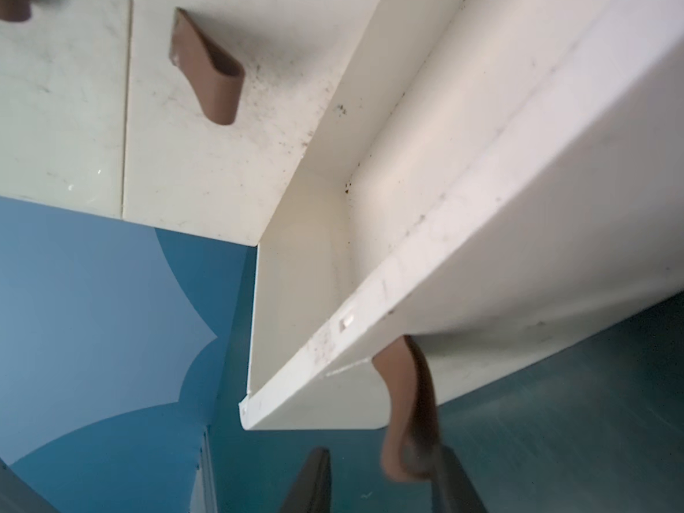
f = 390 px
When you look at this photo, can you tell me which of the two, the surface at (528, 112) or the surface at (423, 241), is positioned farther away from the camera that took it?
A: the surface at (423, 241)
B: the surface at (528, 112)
A
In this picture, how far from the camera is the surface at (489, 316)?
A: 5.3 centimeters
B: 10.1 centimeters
B
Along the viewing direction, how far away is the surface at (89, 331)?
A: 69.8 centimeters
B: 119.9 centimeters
A
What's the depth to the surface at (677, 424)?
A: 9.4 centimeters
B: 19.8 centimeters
A
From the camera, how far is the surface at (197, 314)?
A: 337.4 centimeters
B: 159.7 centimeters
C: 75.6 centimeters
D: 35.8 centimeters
C
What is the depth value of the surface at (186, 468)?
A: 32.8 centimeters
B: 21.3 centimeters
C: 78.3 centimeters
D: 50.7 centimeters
C
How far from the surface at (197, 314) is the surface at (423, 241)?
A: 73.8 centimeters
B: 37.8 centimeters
A
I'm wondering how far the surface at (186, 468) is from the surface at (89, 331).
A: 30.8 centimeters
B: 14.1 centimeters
A
